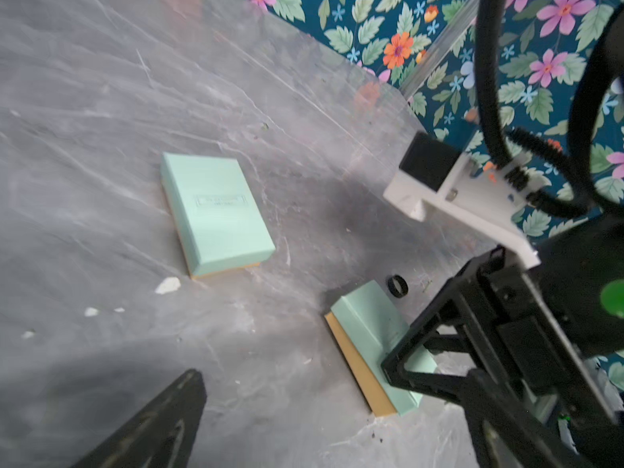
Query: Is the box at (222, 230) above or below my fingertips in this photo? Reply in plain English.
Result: The box at (222, 230) appears above the fingertips in the photo.
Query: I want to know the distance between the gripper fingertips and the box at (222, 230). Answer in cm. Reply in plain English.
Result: 11.3 cm from the fingertips.
